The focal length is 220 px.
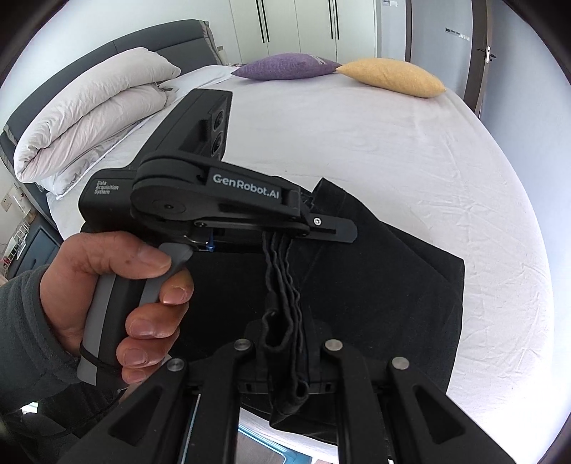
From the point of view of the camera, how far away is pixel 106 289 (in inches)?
3.42

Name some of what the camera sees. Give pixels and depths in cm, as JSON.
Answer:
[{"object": "white bed", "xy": [392, 142], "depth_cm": 35.2}, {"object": "black pants", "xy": [392, 285], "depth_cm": 16.6}]

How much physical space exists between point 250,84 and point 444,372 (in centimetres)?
113.9

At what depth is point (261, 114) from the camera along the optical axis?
50.5 centimetres

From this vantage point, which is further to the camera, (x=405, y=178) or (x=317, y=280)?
(x=405, y=178)

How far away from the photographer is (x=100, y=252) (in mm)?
82

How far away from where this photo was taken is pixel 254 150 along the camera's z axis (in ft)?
1.268

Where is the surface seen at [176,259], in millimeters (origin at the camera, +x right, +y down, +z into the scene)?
(-59, 6, 109)

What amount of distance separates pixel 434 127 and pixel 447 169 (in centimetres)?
20.9

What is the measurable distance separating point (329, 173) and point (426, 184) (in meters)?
0.156

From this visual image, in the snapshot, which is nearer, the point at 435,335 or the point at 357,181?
the point at 435,335

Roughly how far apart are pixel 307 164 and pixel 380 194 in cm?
12.9

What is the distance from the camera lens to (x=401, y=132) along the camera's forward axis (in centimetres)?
37.6

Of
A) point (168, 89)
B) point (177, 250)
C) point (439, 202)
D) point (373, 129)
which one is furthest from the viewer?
point (168, 89)

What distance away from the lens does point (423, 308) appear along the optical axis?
15.9cm

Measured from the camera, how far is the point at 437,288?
0.549 ft

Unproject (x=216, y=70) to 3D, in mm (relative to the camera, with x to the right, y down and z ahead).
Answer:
(-479, -1231, 1089)

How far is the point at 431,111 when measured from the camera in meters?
0.461
